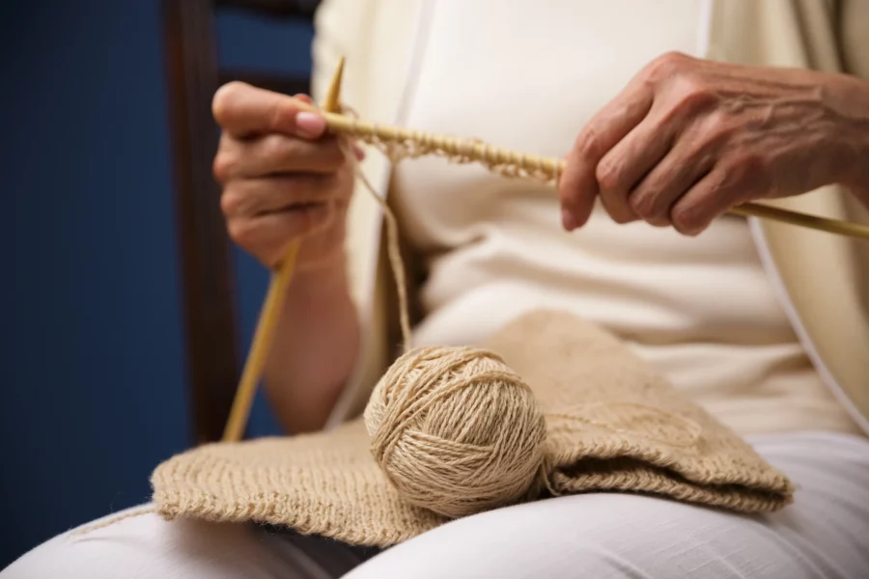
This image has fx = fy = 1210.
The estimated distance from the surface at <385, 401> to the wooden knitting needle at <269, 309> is 18.8 cm.
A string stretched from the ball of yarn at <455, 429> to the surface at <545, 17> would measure 31.4 cm.
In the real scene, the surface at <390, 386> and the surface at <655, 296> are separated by 21.3 cm, point to point.
